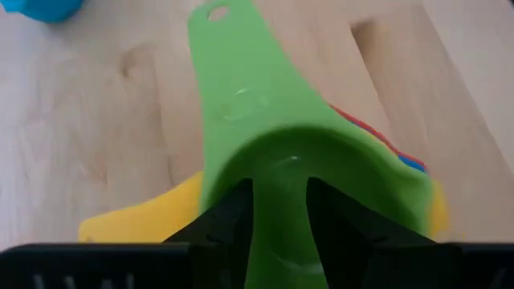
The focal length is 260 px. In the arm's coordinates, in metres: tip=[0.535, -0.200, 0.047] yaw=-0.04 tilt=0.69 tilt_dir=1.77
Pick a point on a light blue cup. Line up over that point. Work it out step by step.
Light blue cup: pixel (54, 13)
Going straight down, the gripper lands at: (290, 202)
Gap right in the image ~ -0.193 m
Gap up in the image ~ 0.159 m
Image right, in the arm's axes = (cos(yaw), sin(yaw)) = (cos(-0.04), sin(-0.04)) = (0.999, -0.040)
Image up, in the arm's axes = (-sin(yaw), cos(yaw)) = (0.040, 0.999)
Move = gap right * image right + gap up * image up = -0.193 * (0.999, -0.040) + 0.159 * (0.040, 0.999) = (-0.186, 0.167) m
Target = tip + move = (0.535, -0.200) + (-0.186, 0.167) = (0.349, -0.033) m
Length of the move = sqrt((-0.186)**2 + 0.167**2) = 0.250 m
Lined up already (within 0.02 m)? 0.250 >= 0.02, so no
